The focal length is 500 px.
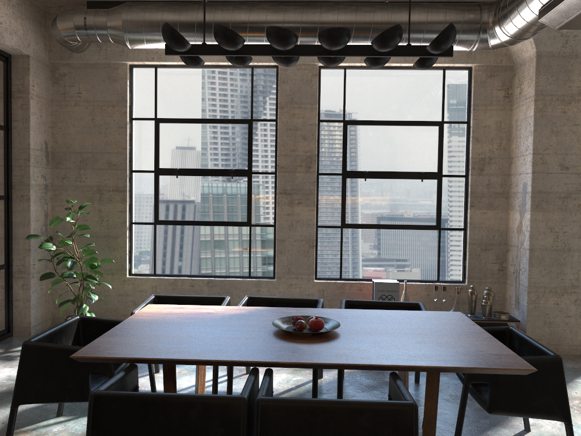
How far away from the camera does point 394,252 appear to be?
5.97 m

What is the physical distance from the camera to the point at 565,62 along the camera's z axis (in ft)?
17.0

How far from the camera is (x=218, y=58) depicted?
5.83 metres

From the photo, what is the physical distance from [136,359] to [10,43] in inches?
163

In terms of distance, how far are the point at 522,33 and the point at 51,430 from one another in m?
5.14

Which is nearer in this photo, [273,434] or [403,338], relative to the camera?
[273,434]

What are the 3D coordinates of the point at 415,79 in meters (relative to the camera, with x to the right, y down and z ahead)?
(1.46, -1.62, 5.88)

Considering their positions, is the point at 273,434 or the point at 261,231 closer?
the point at 273,434

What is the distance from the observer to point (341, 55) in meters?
3.16

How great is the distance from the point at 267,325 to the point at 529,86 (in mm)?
3956

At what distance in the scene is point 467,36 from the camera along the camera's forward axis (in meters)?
5.10

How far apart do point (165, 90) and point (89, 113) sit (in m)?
0.95

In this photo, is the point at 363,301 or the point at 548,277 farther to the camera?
the point at 548,277

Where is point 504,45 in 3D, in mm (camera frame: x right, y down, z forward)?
(2174, -1748, 5108)

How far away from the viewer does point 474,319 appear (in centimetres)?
533

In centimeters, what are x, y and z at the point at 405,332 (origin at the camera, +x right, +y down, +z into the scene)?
(73, 73, 320)

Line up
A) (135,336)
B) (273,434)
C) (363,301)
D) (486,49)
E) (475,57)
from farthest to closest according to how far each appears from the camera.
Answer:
1. (475,57)
2. (486,49)
3. (363,301)
4. (135,336)
5. (273,434)

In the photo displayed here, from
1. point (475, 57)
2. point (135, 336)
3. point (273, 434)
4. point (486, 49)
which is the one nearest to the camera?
point (273, 434)

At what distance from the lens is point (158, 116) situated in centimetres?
601

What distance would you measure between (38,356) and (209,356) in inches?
42.4

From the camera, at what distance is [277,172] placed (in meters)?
5.91

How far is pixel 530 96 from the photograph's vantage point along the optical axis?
530 centimetres

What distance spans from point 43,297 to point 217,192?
7.79ft
